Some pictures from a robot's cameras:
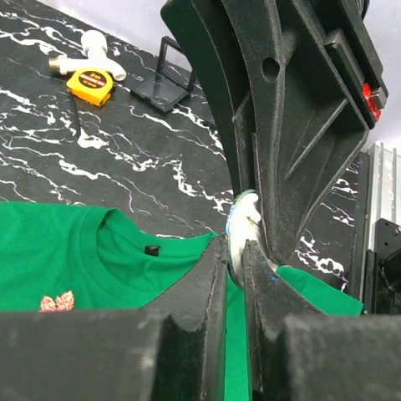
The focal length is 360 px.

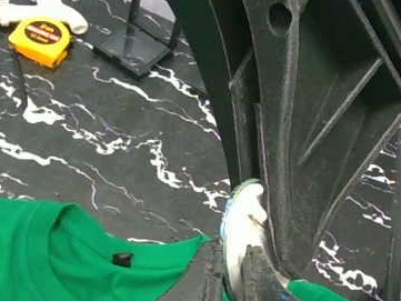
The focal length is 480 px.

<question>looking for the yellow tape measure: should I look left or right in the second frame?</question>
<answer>left</answer>
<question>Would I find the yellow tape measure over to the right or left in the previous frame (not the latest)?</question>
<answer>left</answer>
